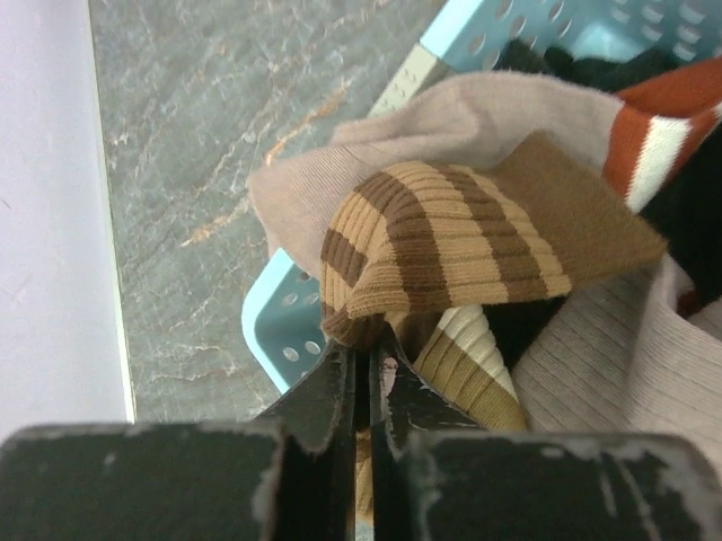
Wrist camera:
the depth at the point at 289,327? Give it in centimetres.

23.0 cm

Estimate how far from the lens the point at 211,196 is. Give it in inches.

13.9 in

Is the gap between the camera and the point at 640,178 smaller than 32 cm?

yes

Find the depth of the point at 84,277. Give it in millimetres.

474 mm

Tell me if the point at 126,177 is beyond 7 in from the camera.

yes

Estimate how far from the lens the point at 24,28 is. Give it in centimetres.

46.0 cm

